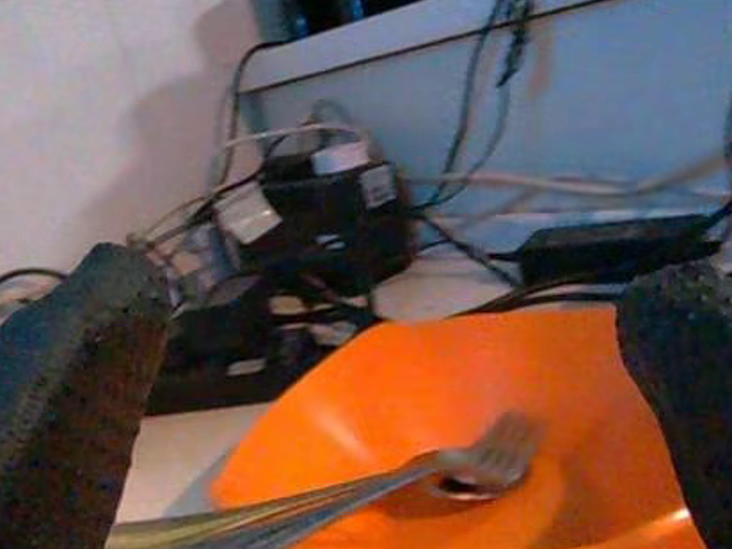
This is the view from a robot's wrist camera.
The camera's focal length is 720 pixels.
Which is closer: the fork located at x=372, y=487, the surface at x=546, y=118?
the fork located at x=372, y=487

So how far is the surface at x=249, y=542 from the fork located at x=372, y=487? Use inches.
approximately 2.1 inches

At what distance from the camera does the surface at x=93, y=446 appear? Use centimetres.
approximately 7.5 centimetres

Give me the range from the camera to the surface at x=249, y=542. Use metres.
approximately 0.212 metres

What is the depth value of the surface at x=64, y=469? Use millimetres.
approximately 68 millimetres

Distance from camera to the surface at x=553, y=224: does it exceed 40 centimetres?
yes

